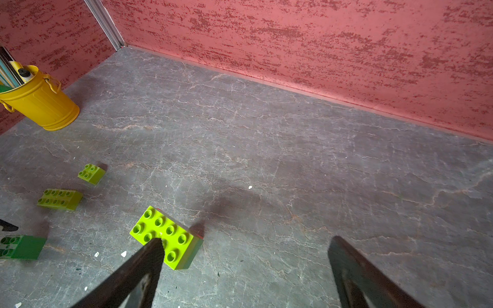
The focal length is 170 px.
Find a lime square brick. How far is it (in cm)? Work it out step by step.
Pixel: (91, 173)
Edges: (83, 169), (100, 178)
Size in the image = √((100 - 83)² + (178 - 169)²) = 19 px
Physical size ≈ 3.9 cm
Depth = focal length × physical size / size in the image = 170 × 3.9 / 19 = 34.9 cm
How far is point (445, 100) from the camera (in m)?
0.360
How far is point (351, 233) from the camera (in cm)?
28.9
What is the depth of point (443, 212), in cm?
29.6
